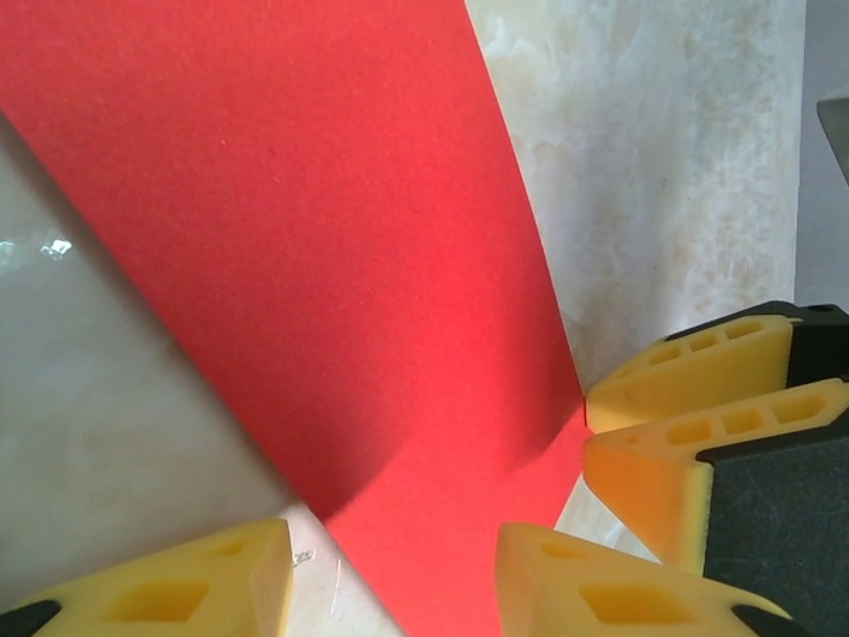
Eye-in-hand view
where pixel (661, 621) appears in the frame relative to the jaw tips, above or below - below
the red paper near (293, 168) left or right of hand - left
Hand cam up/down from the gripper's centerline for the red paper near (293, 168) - up
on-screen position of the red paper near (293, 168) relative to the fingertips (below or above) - above
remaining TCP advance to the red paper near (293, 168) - 1.0 inches
